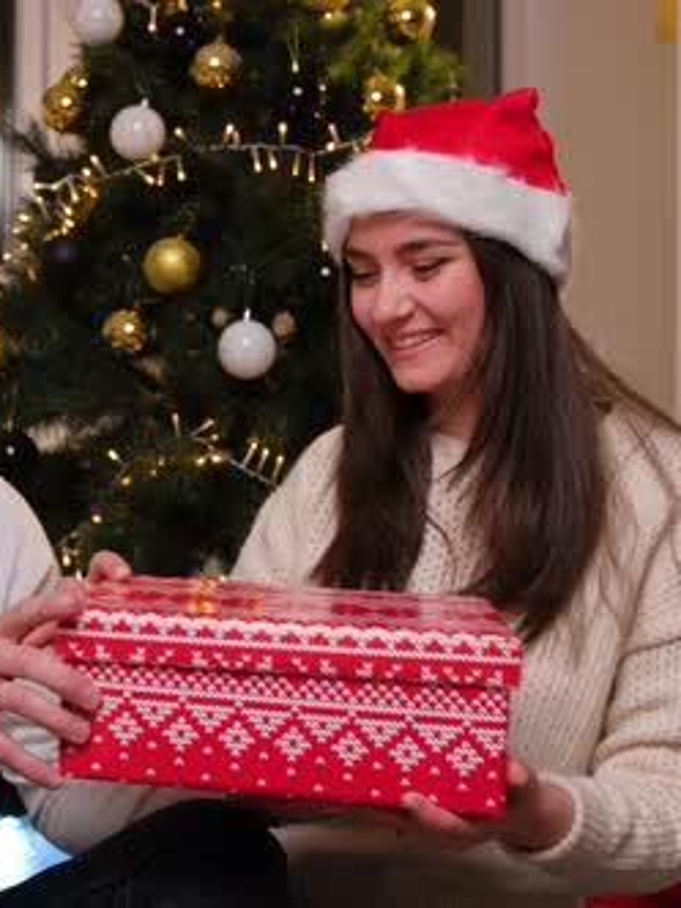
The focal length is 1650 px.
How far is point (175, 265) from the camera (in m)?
2.184
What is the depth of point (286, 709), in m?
1.136
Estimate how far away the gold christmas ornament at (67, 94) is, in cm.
231.8
